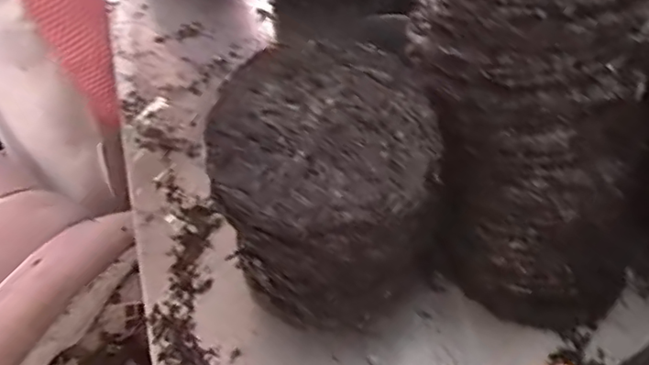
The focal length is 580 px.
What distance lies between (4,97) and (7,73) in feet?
0.19

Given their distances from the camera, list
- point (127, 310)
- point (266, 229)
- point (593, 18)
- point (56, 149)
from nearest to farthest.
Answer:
point (593, 18) < point (266, 229) < point (127, 310) < point (56, 149)

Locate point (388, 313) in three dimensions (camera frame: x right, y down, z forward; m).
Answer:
(0.067, 0.138, 0.610)

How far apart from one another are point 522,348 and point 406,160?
0.841 ft

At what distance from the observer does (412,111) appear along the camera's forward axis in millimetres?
505

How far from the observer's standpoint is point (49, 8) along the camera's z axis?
3.131 ft

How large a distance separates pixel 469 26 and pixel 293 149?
0.574ft

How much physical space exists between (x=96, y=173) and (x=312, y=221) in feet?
2.74

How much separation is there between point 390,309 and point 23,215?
2.096ft

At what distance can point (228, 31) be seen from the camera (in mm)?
972

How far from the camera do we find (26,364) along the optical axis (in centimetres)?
77.0

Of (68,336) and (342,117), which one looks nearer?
(342,117)

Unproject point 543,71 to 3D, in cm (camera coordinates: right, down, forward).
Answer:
(17.4, -8.8, 46.2)

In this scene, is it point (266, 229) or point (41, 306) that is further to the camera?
point (41, 306)

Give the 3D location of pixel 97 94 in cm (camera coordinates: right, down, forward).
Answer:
(-42.4, -16.5, 108.2)

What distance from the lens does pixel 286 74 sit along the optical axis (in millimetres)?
530

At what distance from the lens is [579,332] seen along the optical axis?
59.6 cm

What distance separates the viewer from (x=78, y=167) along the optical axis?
1.14 meters

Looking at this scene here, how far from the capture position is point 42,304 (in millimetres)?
800

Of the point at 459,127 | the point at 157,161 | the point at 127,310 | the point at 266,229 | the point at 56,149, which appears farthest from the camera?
the point at 56,149

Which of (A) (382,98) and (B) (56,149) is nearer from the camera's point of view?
(A) (382,98)

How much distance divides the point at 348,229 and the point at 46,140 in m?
0.88

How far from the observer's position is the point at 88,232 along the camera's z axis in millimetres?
880
